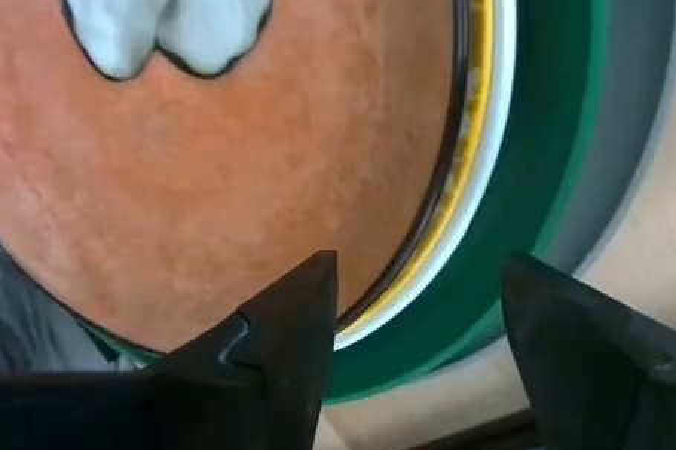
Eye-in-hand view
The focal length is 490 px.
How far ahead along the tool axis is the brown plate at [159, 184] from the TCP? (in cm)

About 6 cm.

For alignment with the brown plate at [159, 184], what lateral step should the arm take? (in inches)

That's 3 in left.

